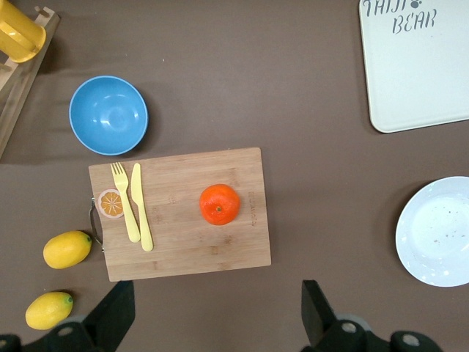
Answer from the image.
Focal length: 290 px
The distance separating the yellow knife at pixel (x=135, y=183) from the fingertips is 42.0 centimeters.
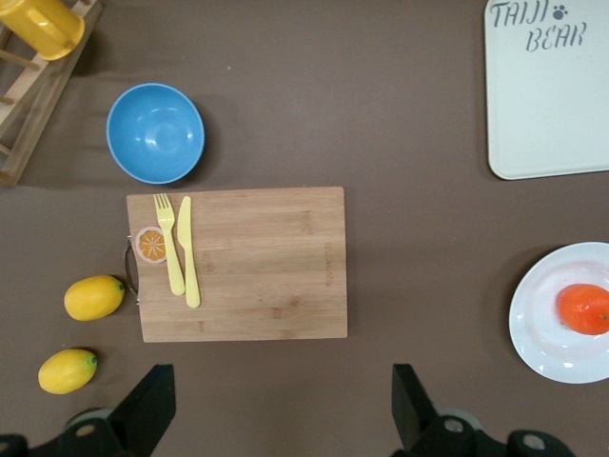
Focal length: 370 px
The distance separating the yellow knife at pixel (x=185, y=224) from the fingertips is 43.5 centimeters.
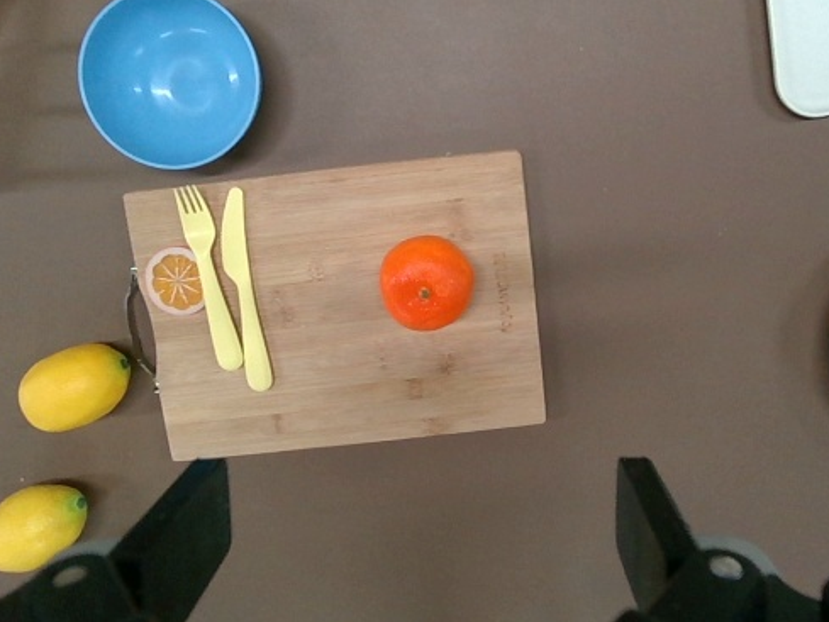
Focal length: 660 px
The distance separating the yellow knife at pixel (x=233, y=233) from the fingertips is 42.0 centimeters.
